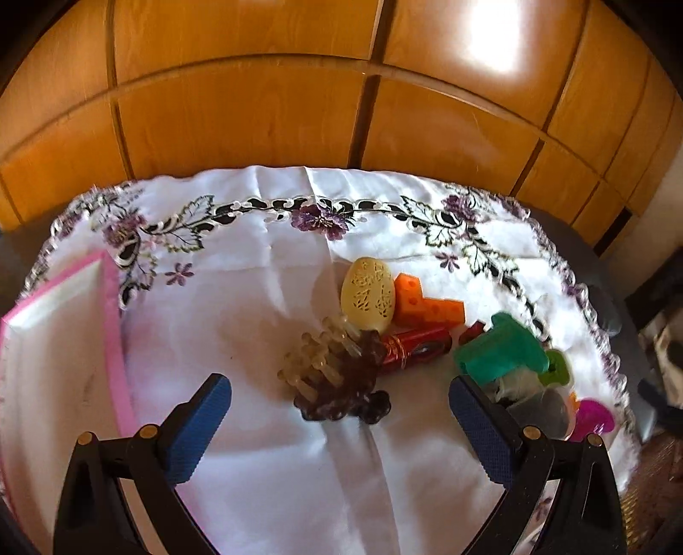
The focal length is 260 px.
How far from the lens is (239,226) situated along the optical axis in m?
0.24

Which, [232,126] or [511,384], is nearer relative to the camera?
[511,384]

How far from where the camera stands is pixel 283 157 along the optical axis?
359mm

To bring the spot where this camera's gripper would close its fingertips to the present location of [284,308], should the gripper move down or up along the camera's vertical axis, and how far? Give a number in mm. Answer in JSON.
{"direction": "up", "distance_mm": 27}

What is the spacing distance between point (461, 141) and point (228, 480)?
54.4cm

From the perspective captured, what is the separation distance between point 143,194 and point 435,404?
0.41m

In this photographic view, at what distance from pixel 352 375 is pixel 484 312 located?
0.18 m

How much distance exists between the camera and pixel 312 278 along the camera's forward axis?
219 millimetres

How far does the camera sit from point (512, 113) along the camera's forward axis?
12.38 inches

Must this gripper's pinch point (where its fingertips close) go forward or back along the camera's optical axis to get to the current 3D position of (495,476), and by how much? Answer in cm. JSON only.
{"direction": "back", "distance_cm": 7.2}

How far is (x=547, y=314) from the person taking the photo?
9.91 inches

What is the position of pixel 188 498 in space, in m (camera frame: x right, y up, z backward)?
(-0.092, -0.121, -0.104)

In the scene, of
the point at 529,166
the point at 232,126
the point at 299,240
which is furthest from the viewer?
the point at 529,166

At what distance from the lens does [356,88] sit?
284 millimetres

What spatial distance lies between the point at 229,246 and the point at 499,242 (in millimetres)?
336

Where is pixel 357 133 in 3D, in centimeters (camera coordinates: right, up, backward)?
(2.8, 25.7, -34.9)

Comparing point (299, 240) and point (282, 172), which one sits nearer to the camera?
point (299, 240)

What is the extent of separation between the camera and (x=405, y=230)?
0.928ft

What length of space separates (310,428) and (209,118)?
0.40 meters

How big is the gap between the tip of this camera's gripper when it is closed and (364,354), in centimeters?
1.4

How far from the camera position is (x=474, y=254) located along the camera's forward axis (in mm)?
280

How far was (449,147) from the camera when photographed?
14.98 inches

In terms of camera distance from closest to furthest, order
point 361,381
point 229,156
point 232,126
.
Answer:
1. point 361,381
2. point 232,126
3. point 229,156

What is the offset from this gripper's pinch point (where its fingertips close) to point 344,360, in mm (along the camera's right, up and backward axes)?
(3, 4, 2)

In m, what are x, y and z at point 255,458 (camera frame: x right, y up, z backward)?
(-0.051, -0.097, -0.132)

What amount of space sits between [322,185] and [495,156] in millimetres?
371

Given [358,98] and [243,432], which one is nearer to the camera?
[243,432]
